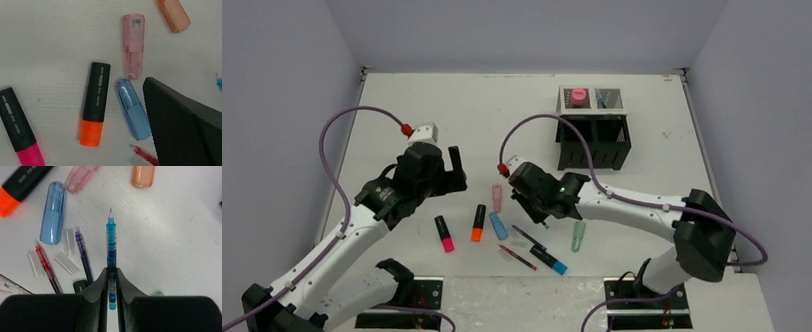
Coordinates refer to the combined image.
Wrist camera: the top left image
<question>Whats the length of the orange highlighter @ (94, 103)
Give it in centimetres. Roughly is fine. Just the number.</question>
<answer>11</answer>
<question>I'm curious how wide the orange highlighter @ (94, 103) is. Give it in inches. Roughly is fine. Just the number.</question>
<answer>1</answer>
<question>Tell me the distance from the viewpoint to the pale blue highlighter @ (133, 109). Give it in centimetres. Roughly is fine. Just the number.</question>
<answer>32</answer>
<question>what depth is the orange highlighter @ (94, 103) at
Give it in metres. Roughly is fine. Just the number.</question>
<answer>0.30</answer>
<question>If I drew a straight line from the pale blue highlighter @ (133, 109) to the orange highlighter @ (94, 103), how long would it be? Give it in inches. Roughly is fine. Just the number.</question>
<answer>2</answer>
